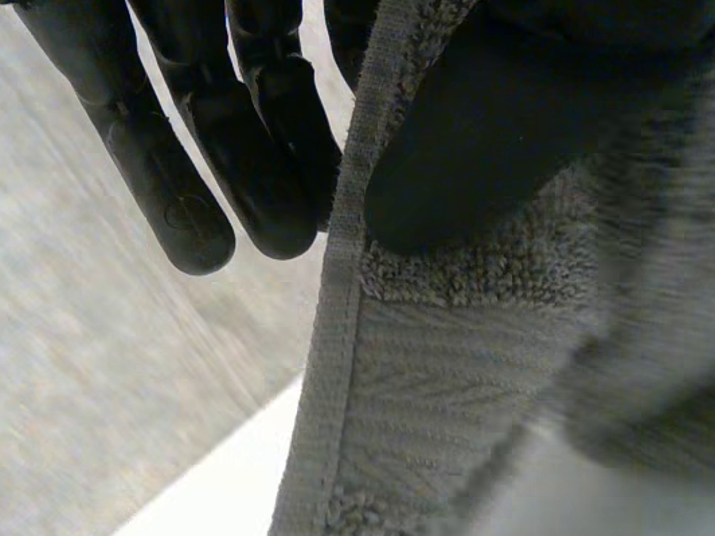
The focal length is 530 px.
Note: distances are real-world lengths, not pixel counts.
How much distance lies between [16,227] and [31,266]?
1.49 inches

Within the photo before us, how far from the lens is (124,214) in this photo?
0.506 metres

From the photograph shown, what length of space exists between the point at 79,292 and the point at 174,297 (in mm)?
84

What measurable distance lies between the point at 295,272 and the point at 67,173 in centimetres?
24.4

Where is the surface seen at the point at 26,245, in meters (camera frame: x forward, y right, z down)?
(0.460, -0.296, -0.021)

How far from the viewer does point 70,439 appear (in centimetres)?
44.5

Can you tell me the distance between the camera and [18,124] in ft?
1.567

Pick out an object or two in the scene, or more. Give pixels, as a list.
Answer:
- towel [448,383]

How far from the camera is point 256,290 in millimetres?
554

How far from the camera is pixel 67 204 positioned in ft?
1.586

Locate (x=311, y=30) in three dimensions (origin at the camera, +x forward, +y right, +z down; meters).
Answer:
(0.661, -0.059, -0.301)

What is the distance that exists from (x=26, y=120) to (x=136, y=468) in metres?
0.339

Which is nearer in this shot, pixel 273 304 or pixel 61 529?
pixel 61 529

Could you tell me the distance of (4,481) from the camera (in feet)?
1.367

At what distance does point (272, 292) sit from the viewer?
561mm

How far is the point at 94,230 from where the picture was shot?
0.490 m
